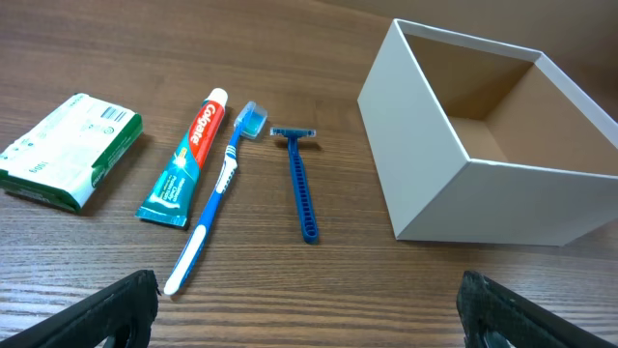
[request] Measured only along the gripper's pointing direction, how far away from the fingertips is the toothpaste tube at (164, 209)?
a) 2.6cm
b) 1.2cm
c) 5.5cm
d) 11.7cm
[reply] d) 11.7cm
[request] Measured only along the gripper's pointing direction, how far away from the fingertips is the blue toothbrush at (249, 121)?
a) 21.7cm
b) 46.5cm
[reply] a) 21.7cm
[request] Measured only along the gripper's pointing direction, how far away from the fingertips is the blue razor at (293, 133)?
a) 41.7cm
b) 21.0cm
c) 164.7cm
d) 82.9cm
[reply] b) 21.0cm
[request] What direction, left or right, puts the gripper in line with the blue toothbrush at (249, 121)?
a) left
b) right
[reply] a) left
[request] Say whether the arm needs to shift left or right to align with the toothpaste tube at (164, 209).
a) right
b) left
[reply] b) left
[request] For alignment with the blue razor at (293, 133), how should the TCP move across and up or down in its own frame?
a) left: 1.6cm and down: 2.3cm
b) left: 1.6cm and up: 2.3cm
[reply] a) left: 1.6cm and down: 2.3cm
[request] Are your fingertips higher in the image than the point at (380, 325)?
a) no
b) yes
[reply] b) yes
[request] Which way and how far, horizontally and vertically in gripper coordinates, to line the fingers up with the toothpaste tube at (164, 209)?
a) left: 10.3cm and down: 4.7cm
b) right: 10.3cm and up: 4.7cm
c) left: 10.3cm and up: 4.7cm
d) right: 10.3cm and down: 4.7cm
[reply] a) left: 10.3cm and down: 4.7cm
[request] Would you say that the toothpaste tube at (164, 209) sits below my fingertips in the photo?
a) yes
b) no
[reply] b) no
